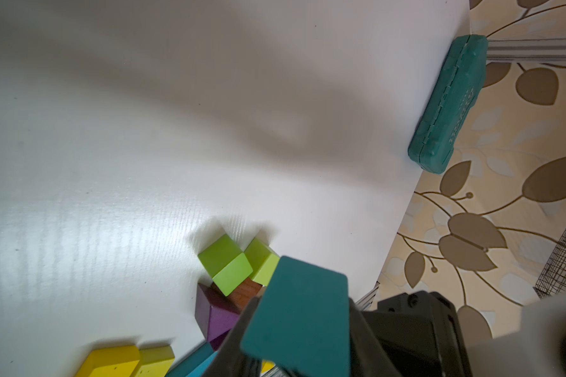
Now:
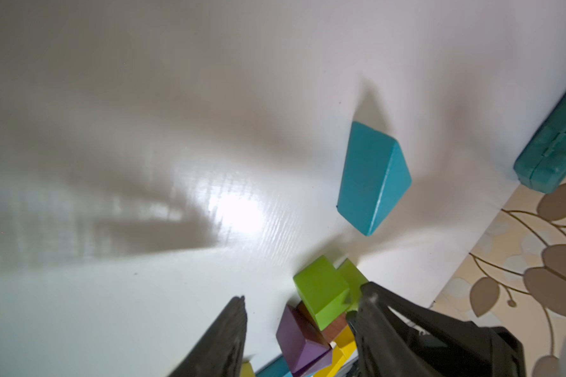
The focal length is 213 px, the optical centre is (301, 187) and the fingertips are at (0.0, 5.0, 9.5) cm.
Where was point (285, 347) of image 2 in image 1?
[201, 323]
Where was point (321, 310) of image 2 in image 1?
[218, 273]
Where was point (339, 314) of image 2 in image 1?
[243, 280]
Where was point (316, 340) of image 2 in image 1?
[228, 308]
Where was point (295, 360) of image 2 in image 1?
[208, 330]
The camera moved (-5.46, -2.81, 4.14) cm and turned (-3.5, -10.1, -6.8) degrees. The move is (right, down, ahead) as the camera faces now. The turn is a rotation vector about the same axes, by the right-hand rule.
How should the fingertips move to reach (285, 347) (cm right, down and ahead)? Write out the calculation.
In image 1: (201, 323)
Lens distortion: small
With the camera's turn undone = (201, 323) rotated by (3.5, 10.1, 6.8) degrees = (233, 288)
Disparity in y = 288 - 347 = -59 px
Pixels from centre = 288 - 187 = 101 px
Depth = (focal length * move down - pixels from centre * move ahead) / disparity = (213 * (-2.81) - 101 * 4.14) / (-59) = (-598.53 - 418.14) / (-59) = -1016.67 / (-59) = 17.2 cm
Right of the camera ≈ -1.3 cm
Down from the camera ≈ 12.1 cm
From the fingertips = (right, down, depth) - fingertips = (-1.3, 12.1, 17.2) - (0.0, 5.0, 9.5) = (-1.3, 7.1, 7.7) cm
Between the fingers? no
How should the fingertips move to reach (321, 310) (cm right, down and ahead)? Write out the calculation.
In image 1: (218, 273)
Lens distortion: small
With the camera's turn undone = (218, 273) rotated by (3.5, 10.1, 6.8) degrees = (252, 247)
Disparity in x = 252 - 321 = -69 px
Pixels from centre = 252 - 301 = -49 px
Depth = (focal length * move right - pixels from centre * move ahead) / disparity = (213 * (-5.46) - (-49) * 4.14) / (-69) = (-1162.98 - (-202.86)) / (-69) = -960.12 / (-69) = 13.9 cm
Right of the camera ≈ 1.3 cm
Down from the camera ≈ 7.5 cm
From the fingertips = (right, down, depth) - fingertips = (1.3, 7.5, 13.9) - (0.0, 5.0, 9.5) = (1.3, 2.5, 4.4) cm
Between the fingers? no
